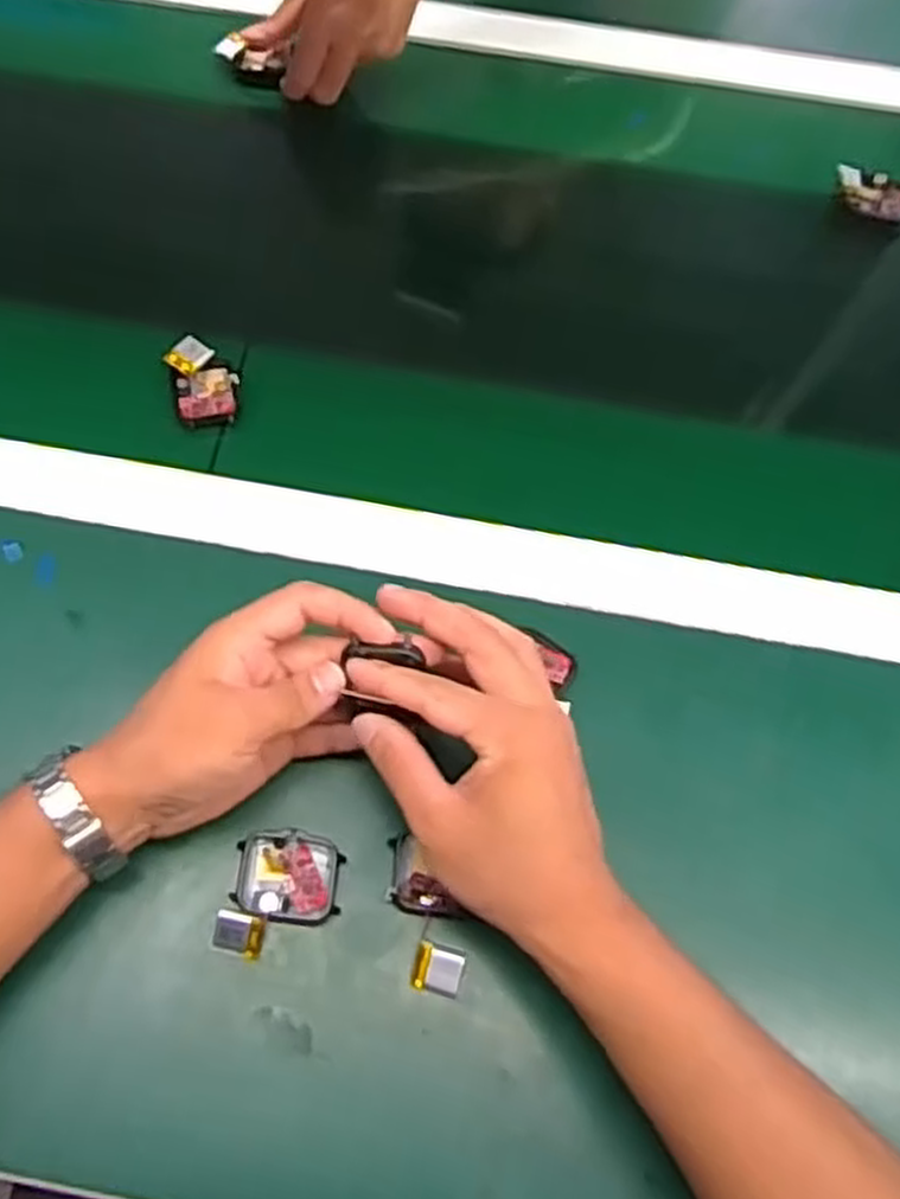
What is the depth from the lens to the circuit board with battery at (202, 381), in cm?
54.7
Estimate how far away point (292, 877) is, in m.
0.423
